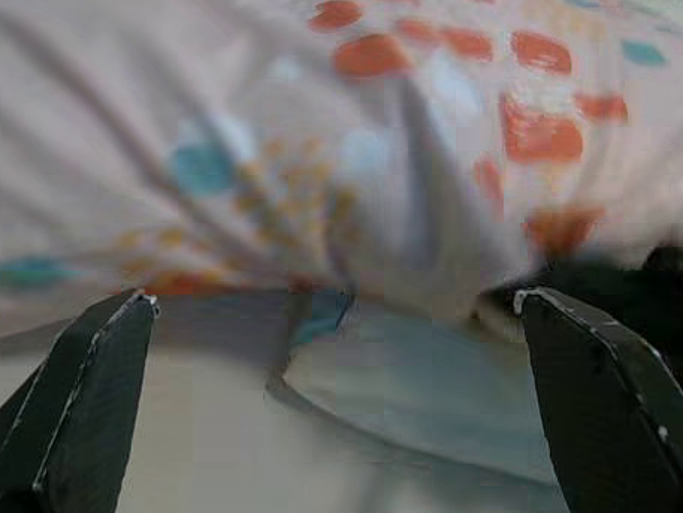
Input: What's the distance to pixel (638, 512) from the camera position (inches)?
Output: Somewhere near 3.0in.
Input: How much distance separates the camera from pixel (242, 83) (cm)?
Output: Maybe 27.9cm.
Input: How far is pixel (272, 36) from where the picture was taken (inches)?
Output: Somewhere near 11.8in.
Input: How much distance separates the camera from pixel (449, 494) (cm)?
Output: Somewhere near 34.5cm.
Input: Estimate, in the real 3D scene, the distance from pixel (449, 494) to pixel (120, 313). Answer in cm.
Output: Approximately 29.5cm.
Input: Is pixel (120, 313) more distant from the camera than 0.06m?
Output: Yes.
